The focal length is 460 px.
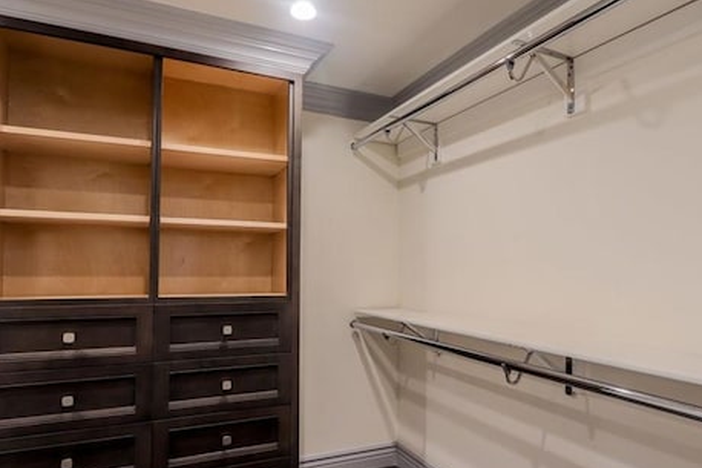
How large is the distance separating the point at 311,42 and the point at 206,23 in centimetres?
48

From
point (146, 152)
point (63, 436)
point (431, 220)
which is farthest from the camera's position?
point (431, 220)

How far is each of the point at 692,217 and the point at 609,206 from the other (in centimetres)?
29

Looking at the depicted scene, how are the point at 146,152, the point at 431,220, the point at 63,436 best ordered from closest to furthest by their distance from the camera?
1. the point at 63,436
2. the point at 146,152
3. the point at 431,220

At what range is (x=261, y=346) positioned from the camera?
2.15 m

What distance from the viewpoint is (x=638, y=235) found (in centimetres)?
149

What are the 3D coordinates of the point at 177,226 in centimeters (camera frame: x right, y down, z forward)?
(-83, -3, 223)

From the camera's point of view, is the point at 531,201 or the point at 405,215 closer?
the point at 531,201

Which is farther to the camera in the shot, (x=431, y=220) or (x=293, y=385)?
(x=431, y=220)

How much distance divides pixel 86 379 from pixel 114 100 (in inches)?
52.2

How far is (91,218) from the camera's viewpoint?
6.54 feet

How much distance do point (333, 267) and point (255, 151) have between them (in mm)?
817

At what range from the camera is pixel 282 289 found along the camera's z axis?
228 cm

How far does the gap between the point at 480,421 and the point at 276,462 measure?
0.99m

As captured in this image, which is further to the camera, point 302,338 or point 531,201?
point 302,338

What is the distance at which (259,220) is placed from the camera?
8.46 feet

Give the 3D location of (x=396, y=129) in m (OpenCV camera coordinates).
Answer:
(0.27, -0.61, 2.75)

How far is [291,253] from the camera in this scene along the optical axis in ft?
7.32

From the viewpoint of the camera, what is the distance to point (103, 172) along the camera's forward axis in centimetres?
229

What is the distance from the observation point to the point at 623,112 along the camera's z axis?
156cm

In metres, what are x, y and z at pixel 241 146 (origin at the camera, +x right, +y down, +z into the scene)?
(-0.60, -0.48, 2.58)

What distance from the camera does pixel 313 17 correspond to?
6.80 ft

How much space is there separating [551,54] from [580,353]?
1.09m
